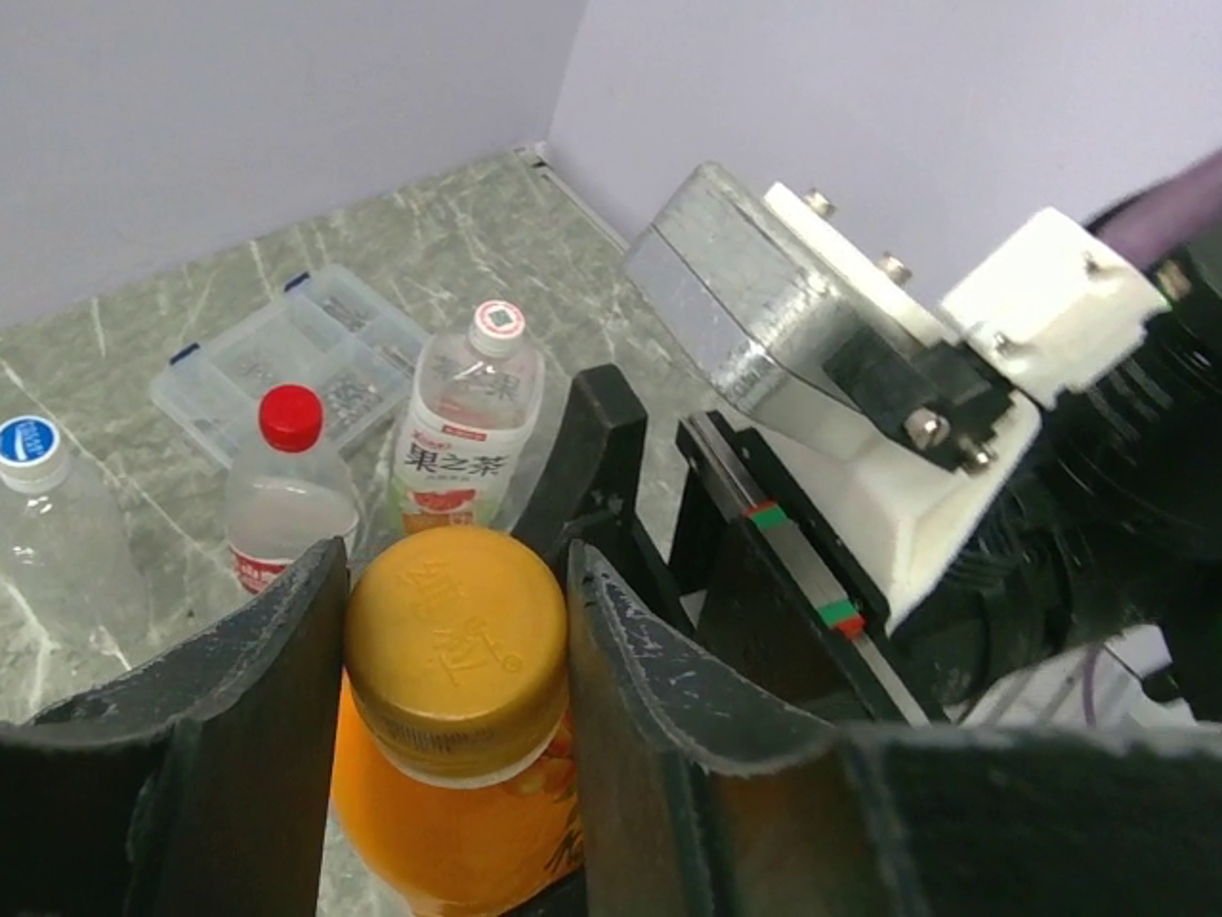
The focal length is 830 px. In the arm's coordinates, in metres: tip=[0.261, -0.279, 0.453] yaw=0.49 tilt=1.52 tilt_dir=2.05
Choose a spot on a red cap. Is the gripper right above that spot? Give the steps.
Red cap: at (289, 409)
Spot straight below the gripper: (322, 908)
Offset right in the picture ≈ -0.055 m
Offset up in the picture ≈ 0.187 m
Picture right, in the arm's axes = (cos(yaw), sin(yaw)) = (cos(0.49), sin(0.49)) = (0.882, 0.471)
Picture up, in the arm's axes = (-sin(yaw), cos(yaw)) = (-0.471, 0.882)
Move = offset right · picture right + offset up · picture up = -0.055 · (0.882, 0.471) + 0.187 · (-0.471, 0.882) = (-0.137, 0.139) m
Target = tip + move = (0.261, -0.279) + (-0.137, 0.139) = (0.124, -0.140) m
Distance to move = √((-0.137)² + 0.139²) = 0.195 m
Lined up (within 0.02 m)? 0.195 ≥ 0.02, so no
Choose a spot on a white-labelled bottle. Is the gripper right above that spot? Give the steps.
White-labelled bottle: at (468, 421)
Spot straight below the gripper: (322, 908)
Offset right in the picture ≈ 0.045 m
Offset up in the picture ≈ 0.241 m
Picture right, in the arm's axes = (cos(yaw), sin(yaw)) = (cos(0.49), sin(0.49)) = (0.882, 0.471)
Picture up, in the arm's axes = (-sin(yaw), cos(yaw)) = (-0.471, 0.882)
Move = offset right · picture right + offset up · picture up = 0.045 · (0.882, 0.471) + 0.241 · (-0.471, 0.882) = (-0.074, 0.234) m
Target = tip + move = (0.261, -0.279) + (-0.074, 0.234) = (0.187, -0.045) m
Distance to move = √((-0.074)² + 0.234²) = 0.245 m
Lined up (within 0.02 m)? 0.245 ≥ 0.02, so no
